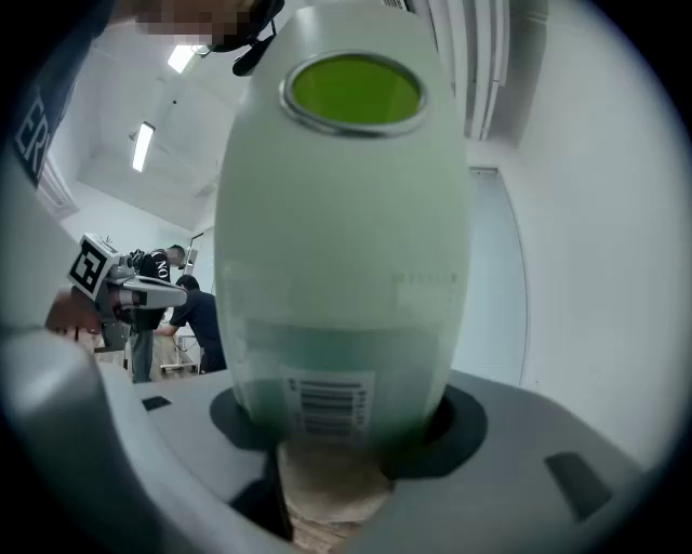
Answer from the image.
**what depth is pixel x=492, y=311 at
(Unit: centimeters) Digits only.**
75

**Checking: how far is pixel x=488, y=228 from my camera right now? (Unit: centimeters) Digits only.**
86

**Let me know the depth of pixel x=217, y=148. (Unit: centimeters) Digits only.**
182

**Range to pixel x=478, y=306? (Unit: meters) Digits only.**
0.79

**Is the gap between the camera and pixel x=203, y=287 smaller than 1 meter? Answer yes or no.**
no

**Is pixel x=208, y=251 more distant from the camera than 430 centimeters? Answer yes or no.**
no

